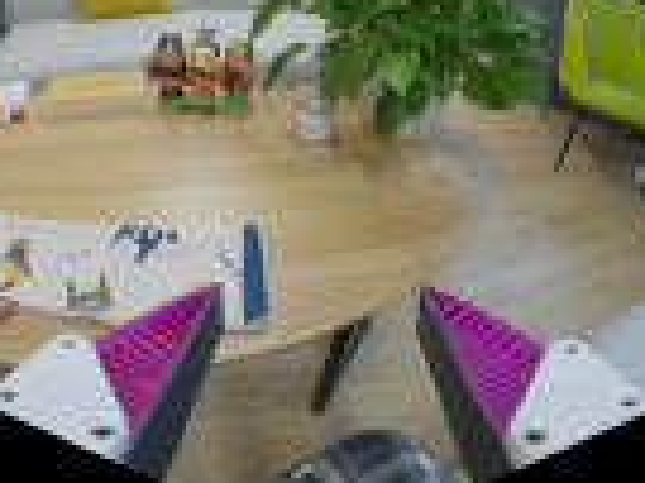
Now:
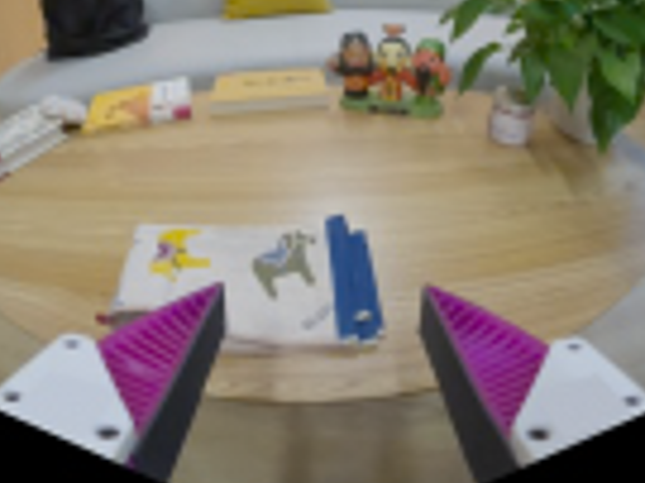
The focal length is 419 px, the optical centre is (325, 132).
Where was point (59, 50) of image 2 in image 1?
out of view
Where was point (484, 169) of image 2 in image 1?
[282, 164]
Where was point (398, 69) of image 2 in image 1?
[207, 69]
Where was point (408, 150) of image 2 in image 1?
[211, 147]
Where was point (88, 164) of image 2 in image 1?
out of view
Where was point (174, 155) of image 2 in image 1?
[6, 155]
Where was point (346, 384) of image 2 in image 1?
hidden
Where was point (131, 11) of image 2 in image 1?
out of view
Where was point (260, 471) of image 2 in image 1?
hidden
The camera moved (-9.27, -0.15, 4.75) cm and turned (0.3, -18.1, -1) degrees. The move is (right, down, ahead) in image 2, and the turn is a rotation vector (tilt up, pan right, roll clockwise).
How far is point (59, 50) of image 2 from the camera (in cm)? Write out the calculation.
Match in image 1: out of view, so can't triangulate
Depth ≈ 118.4 cm
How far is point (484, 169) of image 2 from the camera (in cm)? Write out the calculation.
Match in image 1: (282, 164)
Lens distortion: too large to triangulate
Depth ≈ 55.5 cm
